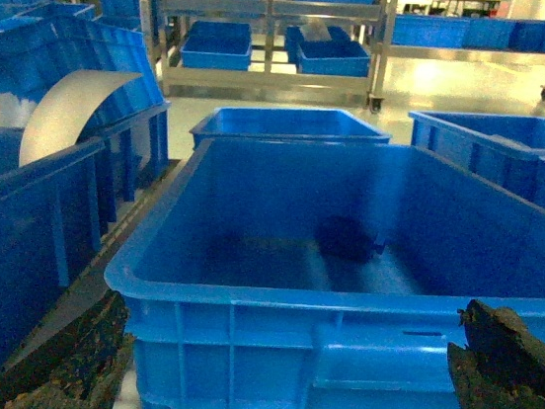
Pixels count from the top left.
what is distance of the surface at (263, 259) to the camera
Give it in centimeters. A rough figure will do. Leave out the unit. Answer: 57
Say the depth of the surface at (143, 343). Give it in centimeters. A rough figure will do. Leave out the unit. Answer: 20
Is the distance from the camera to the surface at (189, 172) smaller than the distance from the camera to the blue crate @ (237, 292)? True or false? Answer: false
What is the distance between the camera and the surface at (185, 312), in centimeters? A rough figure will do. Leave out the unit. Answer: 19
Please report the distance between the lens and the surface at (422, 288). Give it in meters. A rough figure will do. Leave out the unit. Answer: 0.50
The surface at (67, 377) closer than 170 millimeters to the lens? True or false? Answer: true
